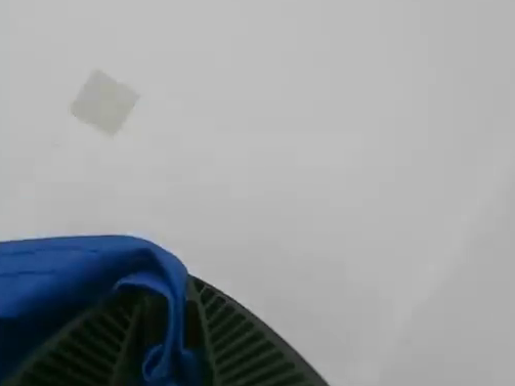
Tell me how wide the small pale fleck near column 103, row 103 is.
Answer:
2.3 in
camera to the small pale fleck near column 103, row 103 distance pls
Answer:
21.3 in
